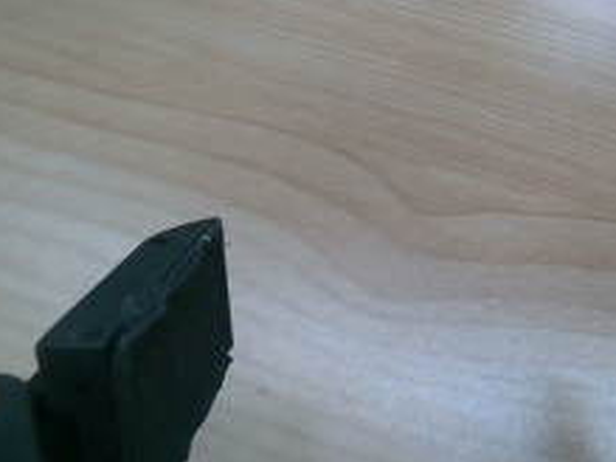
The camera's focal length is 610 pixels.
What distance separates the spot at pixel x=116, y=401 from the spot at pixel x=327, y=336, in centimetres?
7.7

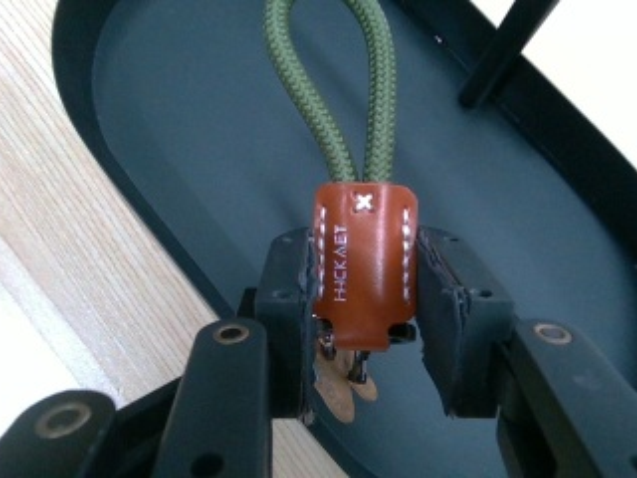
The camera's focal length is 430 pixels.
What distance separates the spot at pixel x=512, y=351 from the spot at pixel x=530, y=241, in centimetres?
13.0

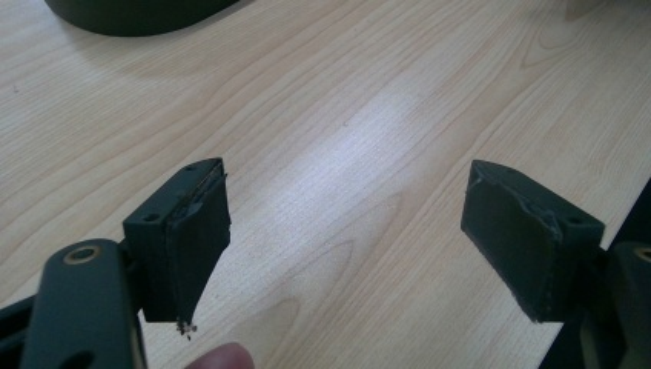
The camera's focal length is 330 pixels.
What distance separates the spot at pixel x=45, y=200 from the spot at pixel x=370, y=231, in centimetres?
17.1

